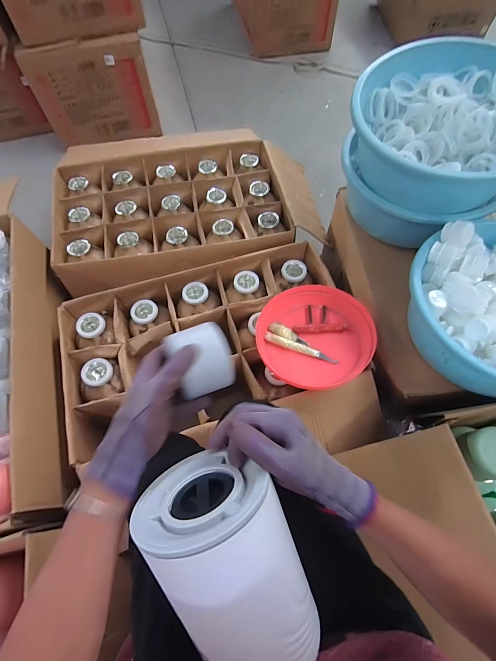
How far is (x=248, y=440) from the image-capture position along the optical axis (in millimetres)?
273

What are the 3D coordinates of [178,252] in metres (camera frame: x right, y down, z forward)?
(-0.170, -0.183, 0.804)

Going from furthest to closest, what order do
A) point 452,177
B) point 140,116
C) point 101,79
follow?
1. point 140,116
2. point 101,79
3. point 452,177

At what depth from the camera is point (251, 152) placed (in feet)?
3.185

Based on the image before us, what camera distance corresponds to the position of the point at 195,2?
1.879 meters

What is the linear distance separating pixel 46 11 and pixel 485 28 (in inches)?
71.69

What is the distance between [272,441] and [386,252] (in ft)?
2.019

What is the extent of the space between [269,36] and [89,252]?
1.513 metres

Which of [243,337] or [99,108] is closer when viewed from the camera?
[243,337]

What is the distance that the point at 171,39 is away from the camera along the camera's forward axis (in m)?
1.820

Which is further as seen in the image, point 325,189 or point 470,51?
point 325,189

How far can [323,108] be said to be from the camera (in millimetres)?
1483

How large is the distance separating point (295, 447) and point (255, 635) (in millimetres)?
175

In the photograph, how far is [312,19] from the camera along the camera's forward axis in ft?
5.246

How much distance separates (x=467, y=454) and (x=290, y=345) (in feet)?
1.190

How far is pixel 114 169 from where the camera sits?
94.6cm

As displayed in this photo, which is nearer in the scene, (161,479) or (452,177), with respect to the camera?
(161,479)

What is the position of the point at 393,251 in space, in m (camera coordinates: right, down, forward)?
(0.327, -0.169, 0.731)

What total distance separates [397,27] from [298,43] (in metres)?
0.481

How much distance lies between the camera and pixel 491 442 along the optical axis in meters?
0.502

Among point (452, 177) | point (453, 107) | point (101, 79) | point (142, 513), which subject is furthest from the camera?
point (101, 79)

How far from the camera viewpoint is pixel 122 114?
4.325ft

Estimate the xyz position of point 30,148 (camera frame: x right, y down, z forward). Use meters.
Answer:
(-0.861, -0.705, 1.366)
